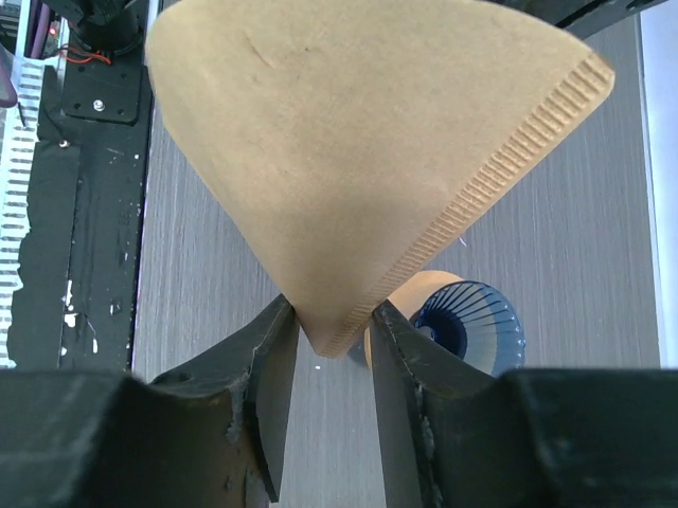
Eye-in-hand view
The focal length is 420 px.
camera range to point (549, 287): 0.556 m
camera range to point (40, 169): 0.405 m
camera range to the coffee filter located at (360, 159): 0.105 m
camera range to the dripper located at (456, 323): 0.354 m
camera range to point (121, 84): 0.432 m
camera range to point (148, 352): 0.415 m
